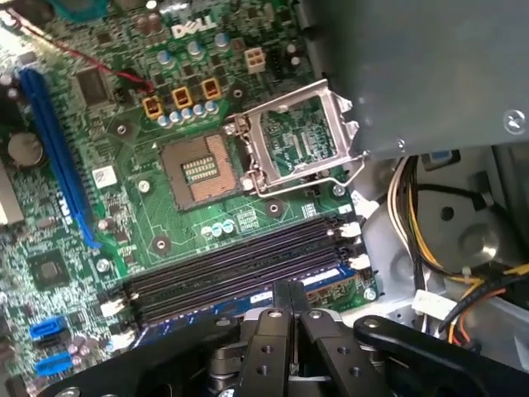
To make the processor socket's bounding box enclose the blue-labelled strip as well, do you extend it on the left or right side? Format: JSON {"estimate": "right"}
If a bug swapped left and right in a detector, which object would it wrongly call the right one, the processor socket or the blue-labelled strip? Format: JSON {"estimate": "the processor socket"}
